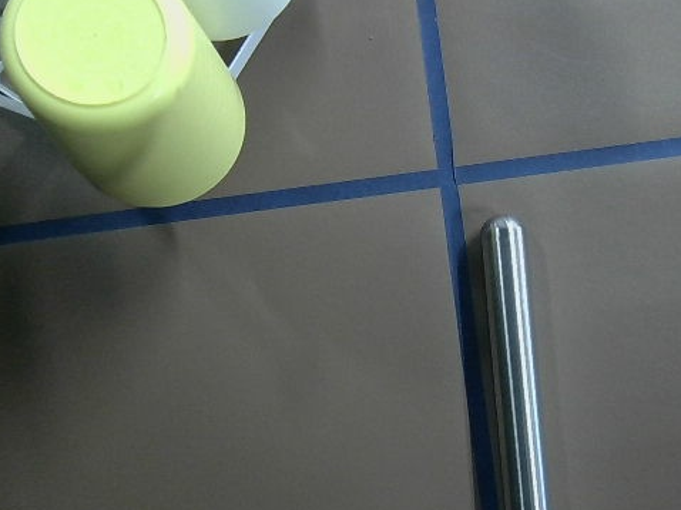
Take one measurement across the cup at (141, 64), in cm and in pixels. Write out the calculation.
Physical span ~ 5.7 cm
Edges: (51, 134), (195, 23)
Apparent span = sqrt((195 - 51)**2 + (134 - 23)**2) = 182 px
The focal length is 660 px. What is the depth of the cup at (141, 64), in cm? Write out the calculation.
Distance = focal length * physical span / apparent span = 660 * 5.7 / 182 = 20.7 cm
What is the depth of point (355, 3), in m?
0.352
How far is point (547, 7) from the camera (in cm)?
35.2
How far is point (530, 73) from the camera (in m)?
0.353
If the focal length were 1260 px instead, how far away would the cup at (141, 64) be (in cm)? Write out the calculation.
Distance = focal length * physical span / apparent span = 1260 * 5.7 / 182 = 39.5 cm
